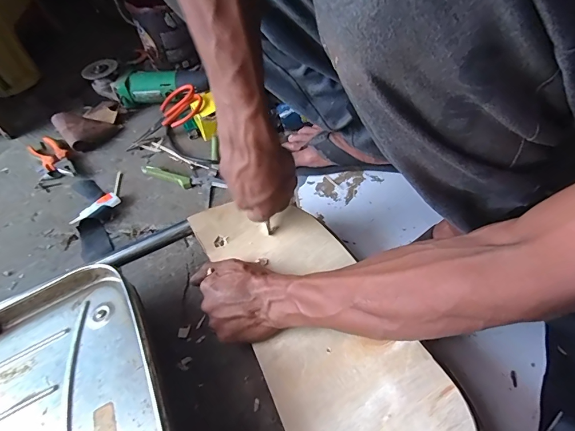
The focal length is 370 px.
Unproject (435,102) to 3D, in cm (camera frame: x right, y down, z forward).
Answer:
(7.7, -5.9, 19.4)

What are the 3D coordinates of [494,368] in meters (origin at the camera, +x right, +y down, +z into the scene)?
(0.220, 0.162, 0.395)

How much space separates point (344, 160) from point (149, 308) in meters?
0.356

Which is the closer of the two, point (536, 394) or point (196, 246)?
point (536, 394)

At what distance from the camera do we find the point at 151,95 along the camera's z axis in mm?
772

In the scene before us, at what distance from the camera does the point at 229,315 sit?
0.412 metres

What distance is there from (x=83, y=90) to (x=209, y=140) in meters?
0.377

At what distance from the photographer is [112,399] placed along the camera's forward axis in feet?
1.152

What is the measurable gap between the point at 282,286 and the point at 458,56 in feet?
0.904

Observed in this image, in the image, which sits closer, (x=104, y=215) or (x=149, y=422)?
(x=149, y=422)

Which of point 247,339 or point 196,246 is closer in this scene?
point 247,339

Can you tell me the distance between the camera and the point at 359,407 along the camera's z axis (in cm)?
35.3

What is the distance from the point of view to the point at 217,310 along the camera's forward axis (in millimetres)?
418

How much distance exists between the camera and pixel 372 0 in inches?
6.38

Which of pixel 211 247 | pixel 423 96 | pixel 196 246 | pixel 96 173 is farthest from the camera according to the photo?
pixel 96 173

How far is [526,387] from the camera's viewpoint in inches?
14.69

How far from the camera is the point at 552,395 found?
14.25 inches

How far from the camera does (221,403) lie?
410mm

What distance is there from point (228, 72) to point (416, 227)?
0.342 m

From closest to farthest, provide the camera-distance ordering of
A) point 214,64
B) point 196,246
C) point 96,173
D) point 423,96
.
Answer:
point 423,96, point 214,64, point 196,246, point 96,173

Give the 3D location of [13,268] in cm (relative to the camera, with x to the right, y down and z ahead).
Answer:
(-40.2, 7.8, 54.6)

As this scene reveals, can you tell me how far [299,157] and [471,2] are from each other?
1.492 feet

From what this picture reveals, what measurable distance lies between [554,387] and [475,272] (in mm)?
229
